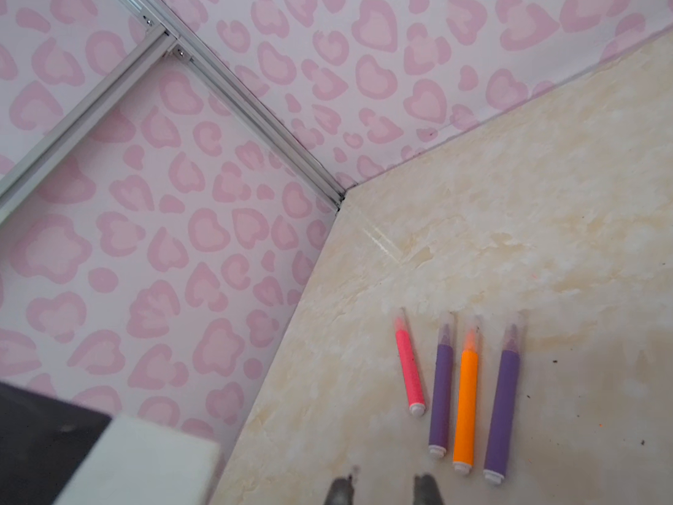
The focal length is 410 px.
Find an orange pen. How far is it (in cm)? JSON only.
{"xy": [469, 361], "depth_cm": 37.4}
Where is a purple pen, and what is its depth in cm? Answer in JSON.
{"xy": [514, 335], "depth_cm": 36.2}
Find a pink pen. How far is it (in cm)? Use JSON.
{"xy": [411, 378], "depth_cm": 40.9}
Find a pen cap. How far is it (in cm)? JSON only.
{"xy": [449, 317], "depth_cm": 43.2}
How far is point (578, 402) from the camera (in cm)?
30.1
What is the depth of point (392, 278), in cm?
55.0
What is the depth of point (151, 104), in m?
0.669
